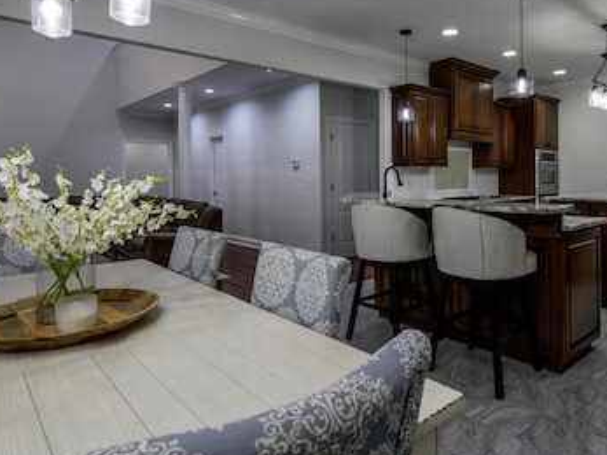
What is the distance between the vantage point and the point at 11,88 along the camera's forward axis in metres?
8.79

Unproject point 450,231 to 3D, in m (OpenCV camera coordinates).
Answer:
(0.87, 0.02, 2.53)

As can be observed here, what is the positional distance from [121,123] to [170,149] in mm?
1173

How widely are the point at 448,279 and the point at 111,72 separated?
9170mm

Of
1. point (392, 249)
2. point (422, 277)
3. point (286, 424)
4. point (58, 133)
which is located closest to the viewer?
point (286, 424)

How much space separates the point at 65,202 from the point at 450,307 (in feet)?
8.69

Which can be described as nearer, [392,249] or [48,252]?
[48,252]

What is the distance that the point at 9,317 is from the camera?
1.60 meters

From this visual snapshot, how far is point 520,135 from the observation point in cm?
590

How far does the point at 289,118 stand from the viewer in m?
6.67

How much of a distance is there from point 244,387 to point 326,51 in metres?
3.90

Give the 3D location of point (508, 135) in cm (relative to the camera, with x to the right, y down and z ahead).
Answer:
(291, -130, 586)

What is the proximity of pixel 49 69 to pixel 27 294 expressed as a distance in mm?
8710

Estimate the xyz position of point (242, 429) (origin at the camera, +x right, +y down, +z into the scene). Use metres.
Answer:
(-0.05, 0.18, 0.45)

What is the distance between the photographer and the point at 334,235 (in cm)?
638

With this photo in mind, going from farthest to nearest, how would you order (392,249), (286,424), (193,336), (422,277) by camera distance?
(422,277)
(392,249)
(193,336)
(286,424)

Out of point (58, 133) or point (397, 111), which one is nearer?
point (397, 111)

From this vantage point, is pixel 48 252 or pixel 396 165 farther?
pixel 396 165

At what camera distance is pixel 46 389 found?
44.4 inches

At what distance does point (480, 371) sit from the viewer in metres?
2.65

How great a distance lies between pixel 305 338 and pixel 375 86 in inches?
157

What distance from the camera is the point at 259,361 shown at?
3.92 feet

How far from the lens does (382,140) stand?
4905 millimetres
